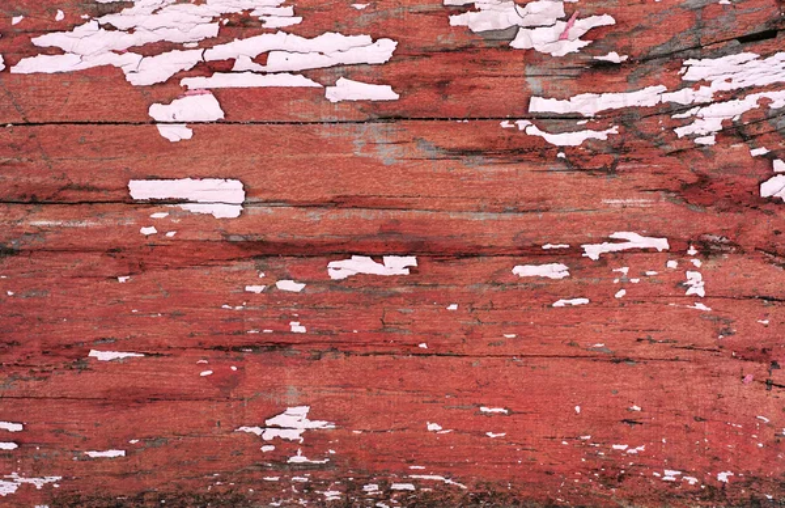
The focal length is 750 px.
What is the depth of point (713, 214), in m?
0.305
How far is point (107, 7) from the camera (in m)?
0.302
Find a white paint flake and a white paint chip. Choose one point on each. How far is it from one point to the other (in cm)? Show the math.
White paint flake: pixel (247, 80), depth ≈ 30.3 cm
White paint chip: pixel (194, 194), depth ≈ 30.8 cm
Offset in the image plane ≈ 5.1 cm
Depth offset = 30.8 - 30.3 = 0.5 cm
Distance = √(offset in the image plane² + depth offset²) = √(5.1² + 0.5²) = 5.1 cm
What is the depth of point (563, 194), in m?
0.306
